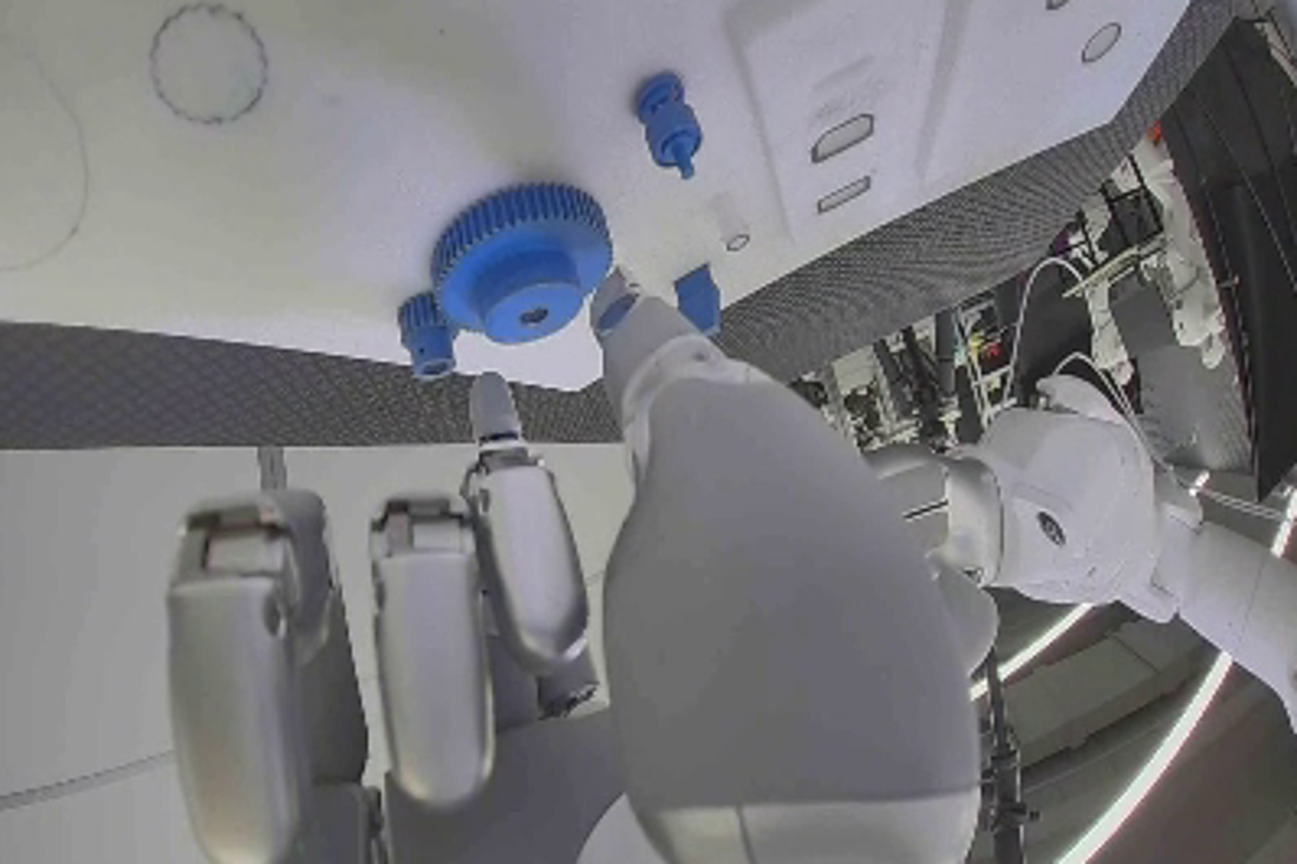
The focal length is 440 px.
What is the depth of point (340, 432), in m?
0.231
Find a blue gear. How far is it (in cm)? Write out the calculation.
Position in the image: (526, 259)
Endpoints: (435, 293), (608, 235)
Span in pixels = sqrt((608 - 435)^2 + (293 - 235)^2) = 182 px
Real span ≈ 5.8 cm
Depth = focal length * real span / span in pixels = 440 * 5.8 / 182 = 14.0 cm
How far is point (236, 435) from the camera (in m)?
0.178
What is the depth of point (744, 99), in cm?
10.7
